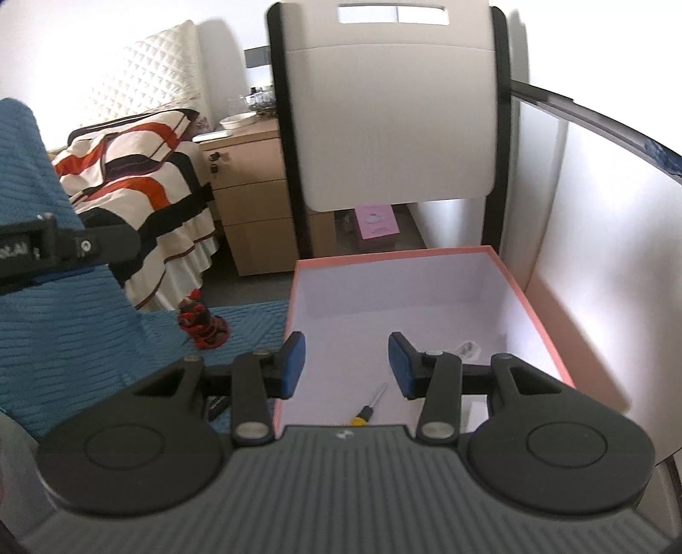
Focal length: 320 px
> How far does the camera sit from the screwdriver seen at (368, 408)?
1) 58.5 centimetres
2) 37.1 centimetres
2
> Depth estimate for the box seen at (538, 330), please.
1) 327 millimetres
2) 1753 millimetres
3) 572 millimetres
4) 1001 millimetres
1
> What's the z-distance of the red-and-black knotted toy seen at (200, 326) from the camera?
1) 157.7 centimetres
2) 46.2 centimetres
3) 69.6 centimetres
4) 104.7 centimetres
2
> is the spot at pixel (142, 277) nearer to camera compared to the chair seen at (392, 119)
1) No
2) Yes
1
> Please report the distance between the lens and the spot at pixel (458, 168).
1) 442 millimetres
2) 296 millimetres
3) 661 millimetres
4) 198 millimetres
1
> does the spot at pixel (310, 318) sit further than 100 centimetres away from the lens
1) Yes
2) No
2
